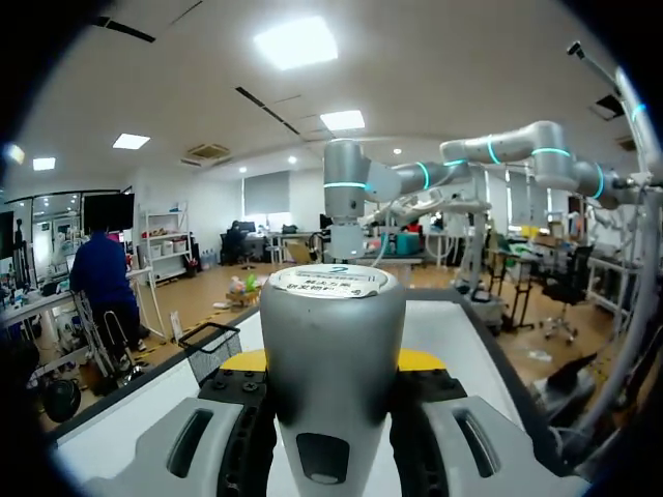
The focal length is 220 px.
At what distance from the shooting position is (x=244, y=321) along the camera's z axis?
0.55 m

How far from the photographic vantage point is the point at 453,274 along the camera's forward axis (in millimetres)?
3677

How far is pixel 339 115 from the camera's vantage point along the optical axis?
271.8cm

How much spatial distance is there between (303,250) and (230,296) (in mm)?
1560

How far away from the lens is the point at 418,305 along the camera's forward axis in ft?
2.07

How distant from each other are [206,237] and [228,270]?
3.649 feet

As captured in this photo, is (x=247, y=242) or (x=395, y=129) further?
(x=247, y=242)

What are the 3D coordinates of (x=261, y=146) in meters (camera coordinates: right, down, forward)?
(-1.496, -2.184, 3.791)

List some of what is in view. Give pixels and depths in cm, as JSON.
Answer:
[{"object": "probe", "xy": [328, 310], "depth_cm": 6.1}]

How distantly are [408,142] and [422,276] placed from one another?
253.8cm

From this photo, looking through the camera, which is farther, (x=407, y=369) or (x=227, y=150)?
(x=227, y=150)

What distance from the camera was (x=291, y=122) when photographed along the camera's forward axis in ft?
9.59

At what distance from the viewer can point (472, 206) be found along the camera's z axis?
168.6cm

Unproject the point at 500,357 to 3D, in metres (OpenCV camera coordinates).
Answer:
(0.329, 0.204, 0.314)

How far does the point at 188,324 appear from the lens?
2.00 m

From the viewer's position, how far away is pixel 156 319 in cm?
202.3

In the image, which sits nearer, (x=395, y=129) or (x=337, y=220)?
(x=337, y=220)

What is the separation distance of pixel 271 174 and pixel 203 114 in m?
3.22
